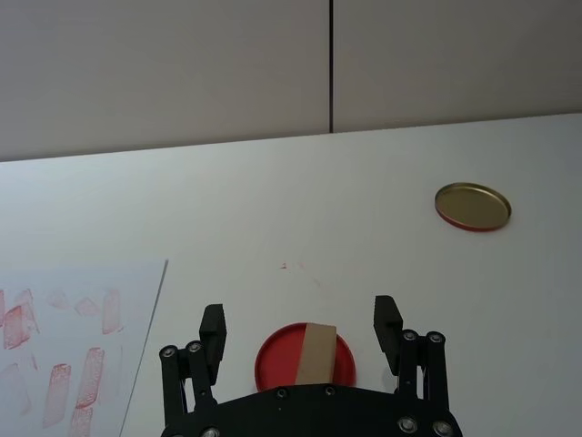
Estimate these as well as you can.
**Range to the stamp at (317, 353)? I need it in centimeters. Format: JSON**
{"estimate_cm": 19.7}

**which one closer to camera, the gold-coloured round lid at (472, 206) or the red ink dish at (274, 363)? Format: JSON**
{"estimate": "red ink dish"}

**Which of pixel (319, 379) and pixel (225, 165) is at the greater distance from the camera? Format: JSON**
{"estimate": "pixel (225, 165)"}

